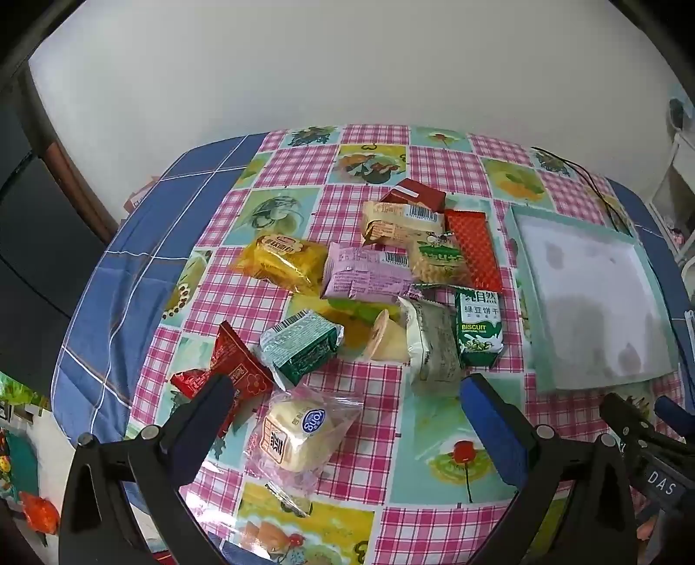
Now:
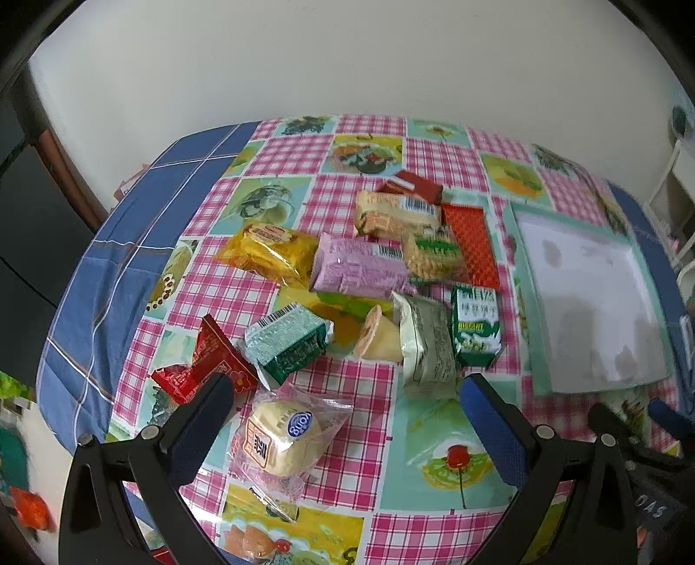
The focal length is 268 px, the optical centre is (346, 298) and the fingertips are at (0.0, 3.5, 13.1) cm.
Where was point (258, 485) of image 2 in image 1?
[273, 481]
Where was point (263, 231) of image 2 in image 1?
[274, 242]
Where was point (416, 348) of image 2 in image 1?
[422, 349]
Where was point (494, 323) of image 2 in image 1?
[496, 324]
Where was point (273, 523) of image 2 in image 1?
[287, 518]
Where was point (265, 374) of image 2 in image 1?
[281, 376]
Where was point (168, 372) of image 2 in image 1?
[187, 376]
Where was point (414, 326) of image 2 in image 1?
[419, 328]
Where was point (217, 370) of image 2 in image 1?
[234, 373]
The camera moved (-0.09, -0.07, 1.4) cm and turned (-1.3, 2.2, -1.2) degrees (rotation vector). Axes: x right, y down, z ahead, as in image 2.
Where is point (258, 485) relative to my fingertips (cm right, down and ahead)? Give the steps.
In image 1: (273, 481)
Lens distortion: too large to triangulate
Estimated depth ≈ 15.4 cm
Right of the camera ≈ -6.5 cm
Down from the camera ≈ 13.8 cm
Offset = (right, down, depth) - fingertips = (-6.5, 13.8, 15.4) - (0.0, 3.5, 13.1) = (-6.5, 10.3, 2.3) cm
Would the fingertips close on that exact spot? no
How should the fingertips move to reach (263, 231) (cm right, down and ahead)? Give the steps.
In image 1: (274, 242)
Lens distortion: small
Without the rotation = (274, 242) rotated by (1.3, -2.2, 1.2) degrees = (264, 233)
Disparity in y = 233 - 231 = 2 px, too small to triangulate
Estimated depth ≈ 23.6 cm
Right of the camera ≈ -7.8 cm
Down from the camera ≈ -6.2 cm
Offset = (right, down, depth) - fingertips = (-7.8, -6.2, 23.6) - (0.0, 3.5, 13.1) = (-7.8, -9.7, 10.5) cm
Would the fingertips close on that exact spot? no
